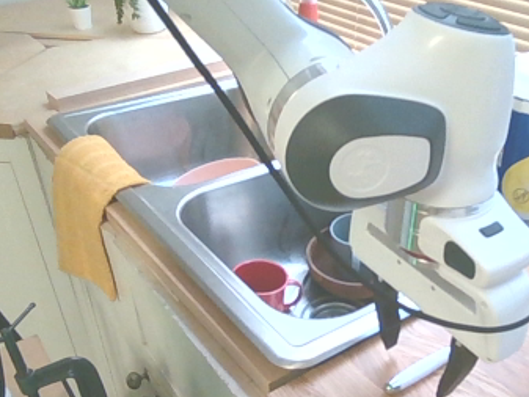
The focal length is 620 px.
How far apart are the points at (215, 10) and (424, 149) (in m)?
0.176
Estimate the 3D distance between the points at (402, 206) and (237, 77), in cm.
16.2
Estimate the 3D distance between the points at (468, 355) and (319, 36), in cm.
29.4
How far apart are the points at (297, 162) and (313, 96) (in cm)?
4.3
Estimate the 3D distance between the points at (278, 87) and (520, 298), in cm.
23.9
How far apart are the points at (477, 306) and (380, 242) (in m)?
0.123
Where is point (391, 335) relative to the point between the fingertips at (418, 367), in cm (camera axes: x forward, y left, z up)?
1.4, 2.6, 3.2
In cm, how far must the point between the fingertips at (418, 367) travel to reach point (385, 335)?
4.7
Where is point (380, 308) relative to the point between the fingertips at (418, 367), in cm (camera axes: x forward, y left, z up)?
0.0, 3.8, 6.1
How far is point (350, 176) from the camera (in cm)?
40.2
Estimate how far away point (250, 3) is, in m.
0.438
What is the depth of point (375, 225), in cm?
57.4
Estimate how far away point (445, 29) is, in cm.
39.2
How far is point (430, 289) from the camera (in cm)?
53.2
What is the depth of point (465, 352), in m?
0.538
